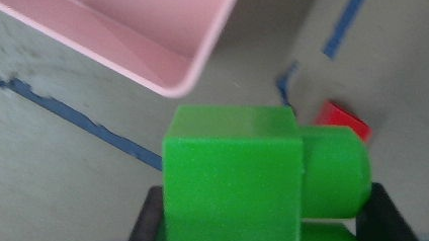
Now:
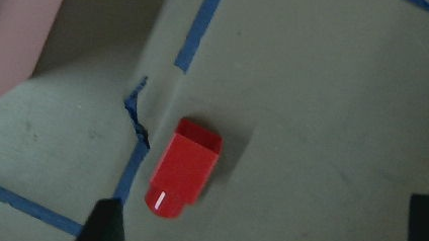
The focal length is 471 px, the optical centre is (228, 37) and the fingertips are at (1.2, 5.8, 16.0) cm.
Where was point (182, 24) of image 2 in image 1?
[331, 17]
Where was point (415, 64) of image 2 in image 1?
out of view
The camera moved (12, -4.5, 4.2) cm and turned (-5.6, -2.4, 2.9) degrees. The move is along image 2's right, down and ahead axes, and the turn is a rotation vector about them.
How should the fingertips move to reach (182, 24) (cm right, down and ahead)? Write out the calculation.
In image 1: (331, 17)
Lens distortion: small
With the camera's turn undone = (331, 17) rotated by (5.6, 2.4, -2.9) degrees = (351, -36)
Disparity in x = 351 − 182 = 169 px
Pixels from centre = 351 − 228 = 123 px
Depth = (focal length × move right − pixels from centre × move ahead) / disparity = (471 × 12 − 123 × 4.2) / 169 = (5652 − 516.6) / 169 = 5135.4 / 169 = 30.4 cm
Right of the camera = (x − centre x) × depth / focal length = (182 − 228) × 30.4 / 471 = -3.0 cm
Down from the camera = (y − centre y) × depth / focal length = (24 − 37) × 30.4 / 471 = -0.8 cm
From the fingertips = (right, down, depth) − fingertips = (-3.0, -0.8, 30.4) − (1.2, 5.8, 16.0) = (-4.2, -6.6, 14.4) cm
Would closing now pinch that exact spot? no
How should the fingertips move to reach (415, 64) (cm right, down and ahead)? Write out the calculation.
In image 1: out of view, so can't triangulate
Estimated depth ≈ 30.0 cm
Right of the camera = (x − centre x) × depth / focal length = (415 − 228) × 30.0 / 471 = 11.9 cm
Down from the camera = (y − centre y) × depth / focal length = (64 − 37) × 30.0 / 471 = 1.7 cm
From the fingertips = (right, down, depth) − fingertips = (11.9, 1.7, 30.0) − (1.2, 5.8, 16.0) = (10.7, -4.1, 14.0) cm
Would closing now pinch that exact spot? no
